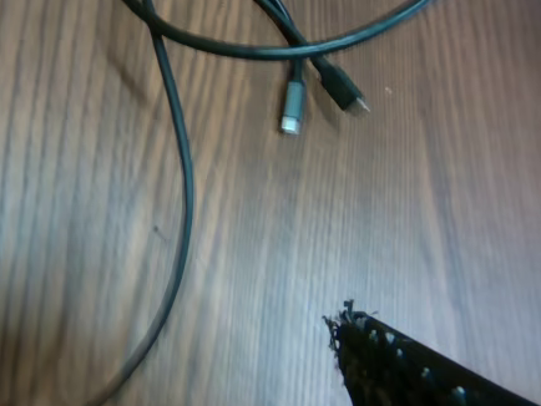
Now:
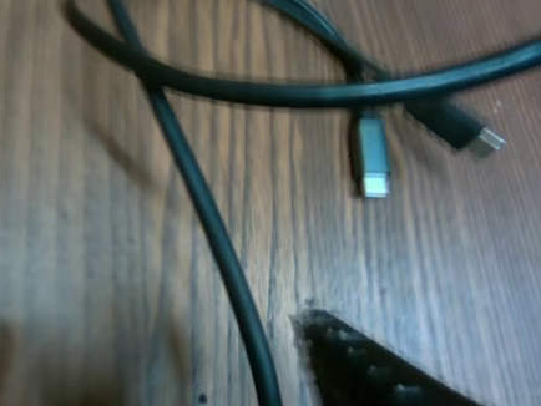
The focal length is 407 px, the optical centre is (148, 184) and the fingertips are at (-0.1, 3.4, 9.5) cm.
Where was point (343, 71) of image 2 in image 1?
[287, 44]
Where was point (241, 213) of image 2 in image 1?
[200, 128]
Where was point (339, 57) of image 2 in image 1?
[287, 37]
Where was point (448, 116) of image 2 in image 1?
[344, 86]
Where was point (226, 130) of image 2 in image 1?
[200, 73]
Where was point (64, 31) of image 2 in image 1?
out of view
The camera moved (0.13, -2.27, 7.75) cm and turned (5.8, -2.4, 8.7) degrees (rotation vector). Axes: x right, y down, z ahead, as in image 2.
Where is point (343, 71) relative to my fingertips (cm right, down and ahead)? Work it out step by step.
Same point in image 1: (287, 44)
Lens distortion: small
Corrected for the turn = (287, 44) rotated by (-5.8, 2.4, -8.7) degrees = (282, 67)
Disparity in x = 282 - 343 = -61 px
Pixels from centre = 282 - 148 = 134 px
Depth = (focal length * move right - pixels from centre * move ahead) / disparity = (407 * 0.13 - 134 * 7.75) / (-61) = (52.91 - 1038.5) / (-61) = -985.59 / (-61) = 16.2 cm
Right of the camera = (x - centre x) * depth / focal length = (343 - 148) * 16.2 / 407 = 7.8 cm
Down from the camera = (y - centre y) * depth / focal length = (71 - 184) * 16.2 / 407 = -4.5 cm
Offset = (right, down, depth) - fingertips = (7.8, -4.5, 16.2) - (-0.1, 3.4, 9.5) = (7.9, -7.9, 6.7) cm
Would closing now pinch that exact spot? no
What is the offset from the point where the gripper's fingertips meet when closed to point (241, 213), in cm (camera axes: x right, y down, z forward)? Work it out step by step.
Same point in image 1: (200, 128)
Lens distortion: small
Corrected for the turn = (200, 128) rotated by (-5.8, 2.4, -8.7) degrees = (211, 161)
Disparity in y = 161 - 213 = -52 px
Pixels from centre = 161 - 184 = -23 px
Depth = (focal length * move down - pixels from centre * move ahead) / disparity = (407 * (-2.27) - (-23) * 7.75) / (-52) = (-923.89 - (-178.25)) / (-52) = -745.64 / (-52) = 14.3 cm
Right of the camera = (x - centre x) * depth / focal length = (241 - 148) * 14.3 / 407 = 3.3 cm
Down from the camera = (y - centre y) * depth / focal length = (213 - 184) * 14.3 / 407 = 1.0 cm
Offset = (right, down, depth) - fingertips = (3.3, 1.0, 14.3) - (-0.1, 3.4, 9.5) = (3.4, -2.4, 4.8) cm
Would closing now pinch that exact spot? no
